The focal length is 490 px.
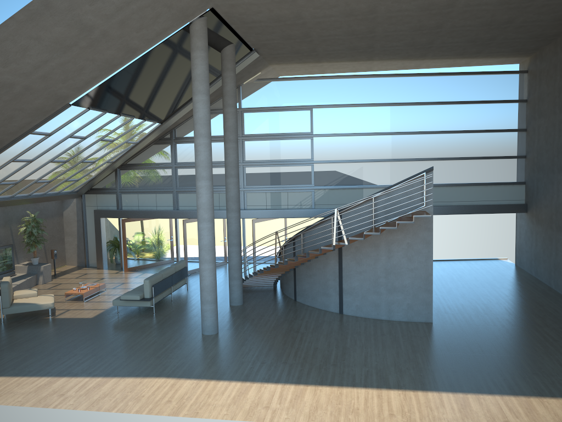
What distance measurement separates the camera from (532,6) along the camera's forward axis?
1083 centimetres

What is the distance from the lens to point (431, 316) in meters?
11.4

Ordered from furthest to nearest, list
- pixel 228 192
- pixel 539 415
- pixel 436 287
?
1. pixel 436 287
2. pixel 228 192
3. pixel 539 415

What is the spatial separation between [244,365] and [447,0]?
8534mm

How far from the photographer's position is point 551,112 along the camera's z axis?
14218 mm

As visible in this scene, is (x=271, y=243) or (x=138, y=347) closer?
(x=138, y=347)

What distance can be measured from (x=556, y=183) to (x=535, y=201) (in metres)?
1.84

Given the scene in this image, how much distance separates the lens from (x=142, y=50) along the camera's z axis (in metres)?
10.5

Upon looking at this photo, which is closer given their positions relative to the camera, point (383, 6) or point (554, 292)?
point (383, 6)

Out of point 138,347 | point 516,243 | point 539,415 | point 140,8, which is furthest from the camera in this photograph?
point 516,243

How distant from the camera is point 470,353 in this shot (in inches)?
374

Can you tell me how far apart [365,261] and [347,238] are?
0.87 m

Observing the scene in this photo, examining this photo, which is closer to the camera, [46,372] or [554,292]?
[46,372]

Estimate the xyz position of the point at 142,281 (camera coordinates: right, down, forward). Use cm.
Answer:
(-464, 237, 1638)

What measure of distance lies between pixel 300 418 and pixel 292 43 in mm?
9990

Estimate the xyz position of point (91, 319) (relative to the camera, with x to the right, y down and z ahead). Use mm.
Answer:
(-4775, 2738, 12293)

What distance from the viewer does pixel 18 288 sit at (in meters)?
14.8

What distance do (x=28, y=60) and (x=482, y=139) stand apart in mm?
13772

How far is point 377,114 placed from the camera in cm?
1638

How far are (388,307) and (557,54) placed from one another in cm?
875

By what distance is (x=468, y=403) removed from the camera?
752 centimetres

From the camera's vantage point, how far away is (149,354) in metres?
9.85

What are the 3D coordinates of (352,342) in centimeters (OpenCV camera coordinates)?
(150, 277, 1024)
